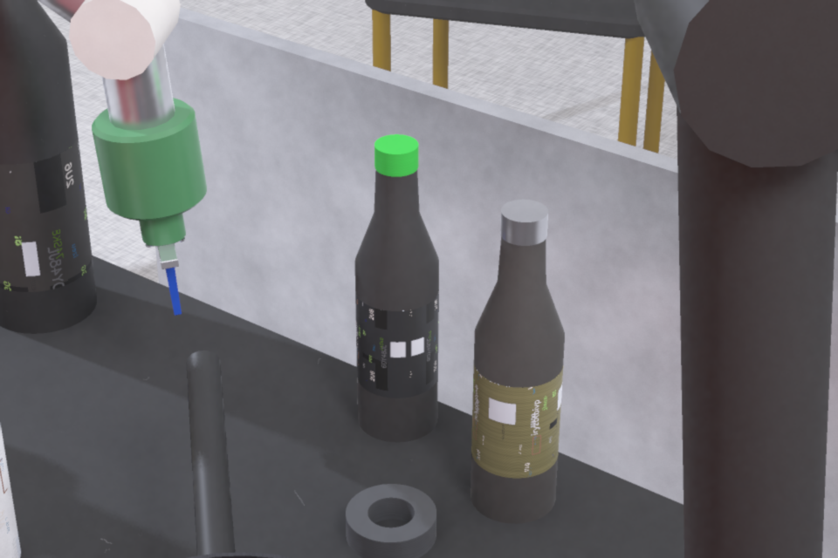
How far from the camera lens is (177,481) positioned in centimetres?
118.8

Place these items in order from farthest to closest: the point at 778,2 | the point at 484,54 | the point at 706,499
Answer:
the point at 484,54 → the point at 706,499 → the point at 778,2

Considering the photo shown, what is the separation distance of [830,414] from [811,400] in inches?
30.15

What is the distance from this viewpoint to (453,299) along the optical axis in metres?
1.497

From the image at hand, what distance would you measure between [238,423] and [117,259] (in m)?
1.499

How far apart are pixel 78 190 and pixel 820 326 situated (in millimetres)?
873

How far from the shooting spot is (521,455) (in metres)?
1.118

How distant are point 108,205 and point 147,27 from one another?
14.6cm

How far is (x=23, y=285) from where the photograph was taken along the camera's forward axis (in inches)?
52.23

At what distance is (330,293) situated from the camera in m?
1.592

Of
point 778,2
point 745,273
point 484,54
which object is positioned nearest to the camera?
point 778,2

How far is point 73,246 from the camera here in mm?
1331

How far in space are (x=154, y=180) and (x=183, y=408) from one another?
0.212 meters

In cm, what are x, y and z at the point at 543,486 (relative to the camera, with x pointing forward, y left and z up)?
(114.0, -8.5, -14.2)

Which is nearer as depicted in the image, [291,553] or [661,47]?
[661,47]

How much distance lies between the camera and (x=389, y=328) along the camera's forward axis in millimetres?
1176

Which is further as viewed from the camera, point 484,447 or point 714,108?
point 484,447

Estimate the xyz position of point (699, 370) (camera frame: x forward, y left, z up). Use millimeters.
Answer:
(565, -95, -31)

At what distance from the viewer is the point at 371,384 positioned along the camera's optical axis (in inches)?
47.57

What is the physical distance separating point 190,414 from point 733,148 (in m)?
0.604

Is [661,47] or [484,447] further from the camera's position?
[484,447]

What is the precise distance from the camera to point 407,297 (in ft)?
3.816

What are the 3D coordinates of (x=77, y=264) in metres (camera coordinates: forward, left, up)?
(1.341, 0.275, 0.012)
